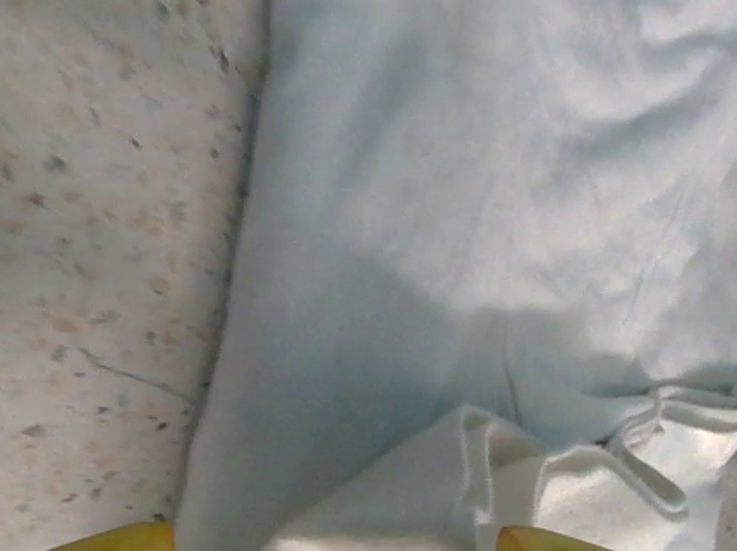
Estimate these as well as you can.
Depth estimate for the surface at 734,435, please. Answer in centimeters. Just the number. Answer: 25.4
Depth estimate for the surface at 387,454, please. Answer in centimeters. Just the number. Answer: 14.6
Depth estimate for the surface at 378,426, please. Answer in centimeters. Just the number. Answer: 15.8
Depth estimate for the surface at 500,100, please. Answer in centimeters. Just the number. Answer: 17.3
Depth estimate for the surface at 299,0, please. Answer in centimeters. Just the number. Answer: 13.4
